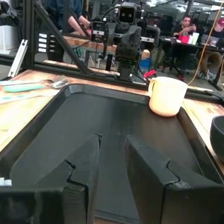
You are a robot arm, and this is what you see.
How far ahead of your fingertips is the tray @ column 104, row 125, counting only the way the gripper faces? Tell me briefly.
Still 33 cm.
